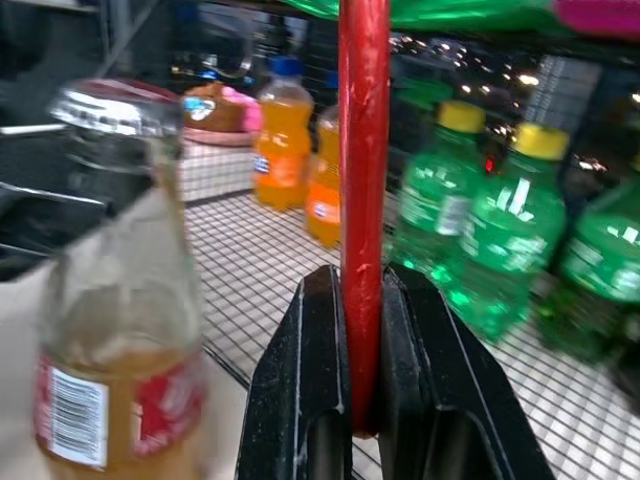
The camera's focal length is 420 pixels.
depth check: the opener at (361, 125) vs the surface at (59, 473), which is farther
The surface at (59, 473)
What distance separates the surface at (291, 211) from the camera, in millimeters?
478 millimeters
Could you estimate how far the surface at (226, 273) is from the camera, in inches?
13.9 inches
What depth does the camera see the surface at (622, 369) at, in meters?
0.287 meters
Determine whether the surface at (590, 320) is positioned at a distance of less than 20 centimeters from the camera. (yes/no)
No
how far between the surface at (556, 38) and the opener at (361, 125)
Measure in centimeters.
14.2 centimeters
